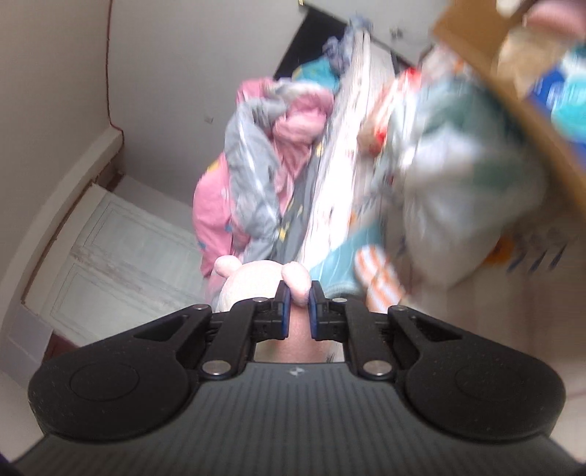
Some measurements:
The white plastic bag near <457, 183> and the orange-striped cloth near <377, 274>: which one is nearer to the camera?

That would be the white plastic bag.

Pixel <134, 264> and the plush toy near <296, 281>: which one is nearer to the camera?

That would be the plush toy near <296, 281>.

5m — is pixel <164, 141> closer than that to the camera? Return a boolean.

true

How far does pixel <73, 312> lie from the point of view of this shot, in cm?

That's 208.6cm.

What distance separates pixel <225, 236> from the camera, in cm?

Its depth is about 141.8cm.

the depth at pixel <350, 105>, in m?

Looks like 0.828m.

